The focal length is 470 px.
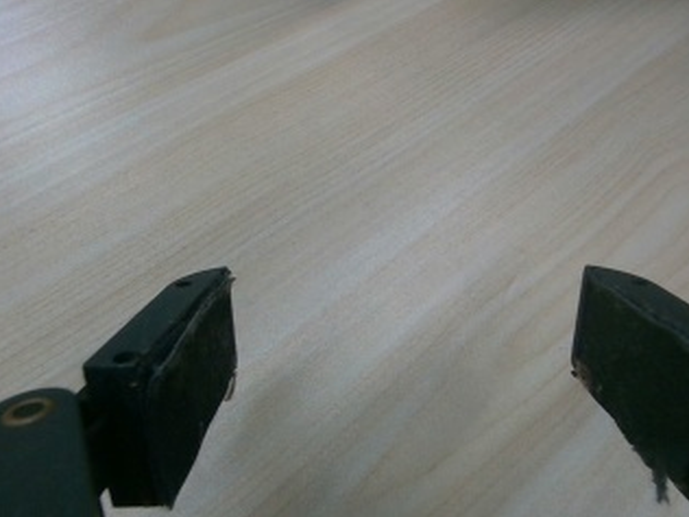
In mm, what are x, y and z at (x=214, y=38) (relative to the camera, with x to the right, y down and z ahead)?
(-51, -88, 191)

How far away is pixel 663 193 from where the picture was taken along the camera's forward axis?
0.157m

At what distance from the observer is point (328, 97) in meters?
0.176

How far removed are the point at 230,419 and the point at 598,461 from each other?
9.3cm

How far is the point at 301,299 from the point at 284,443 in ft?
0.127

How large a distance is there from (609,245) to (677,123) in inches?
2.74

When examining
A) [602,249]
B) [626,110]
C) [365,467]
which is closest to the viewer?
[365,467]

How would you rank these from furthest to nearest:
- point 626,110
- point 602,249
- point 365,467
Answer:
point 626,110
point 602,249
point 365,467

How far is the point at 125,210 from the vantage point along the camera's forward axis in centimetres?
15.0

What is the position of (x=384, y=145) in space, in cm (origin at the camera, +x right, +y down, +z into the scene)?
(1.4, -4.0, 16.5)

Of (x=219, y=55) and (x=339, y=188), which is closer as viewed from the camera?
(x=339, y=188)

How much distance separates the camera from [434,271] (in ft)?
0.463

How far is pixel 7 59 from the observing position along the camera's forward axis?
0.182 m

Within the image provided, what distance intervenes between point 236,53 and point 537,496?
7.10 inches

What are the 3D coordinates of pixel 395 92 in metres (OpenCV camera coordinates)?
(0.019, -0.062, 0.178)

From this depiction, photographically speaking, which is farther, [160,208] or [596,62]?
[596,62]

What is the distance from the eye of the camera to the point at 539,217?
151 mm

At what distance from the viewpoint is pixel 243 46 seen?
18.9 centimetres

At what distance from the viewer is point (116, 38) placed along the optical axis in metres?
0.189

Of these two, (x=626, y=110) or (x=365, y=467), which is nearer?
(x=365, y=467)

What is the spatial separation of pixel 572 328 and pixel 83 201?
0.153 metres

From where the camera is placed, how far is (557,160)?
0.536ft

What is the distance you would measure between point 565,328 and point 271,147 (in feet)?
0.362
